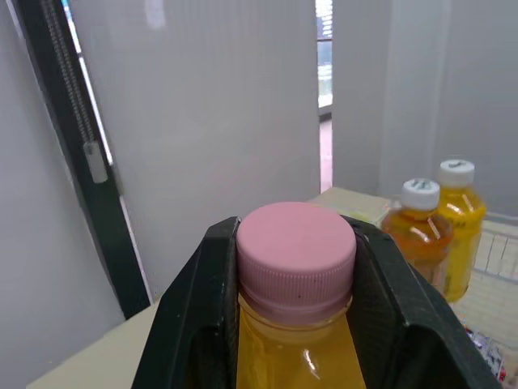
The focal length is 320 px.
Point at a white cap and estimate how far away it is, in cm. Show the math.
Position in the image: (419, 192)
Endpoints: (418, 209), (422, 179)
Apparent span = √((422 − 418)² + (209 − 179)²) = 30 px
Physical span ≈ 2.7 cm
Distance = focal length × physical span ÷ apparent span = 320 × 2.7 ÷ 30 = 28.8 cm
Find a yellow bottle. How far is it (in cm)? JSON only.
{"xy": [461, 206], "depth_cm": 30.2}
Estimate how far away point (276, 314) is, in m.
0.076
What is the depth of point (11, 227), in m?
0.549
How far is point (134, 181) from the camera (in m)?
0.684
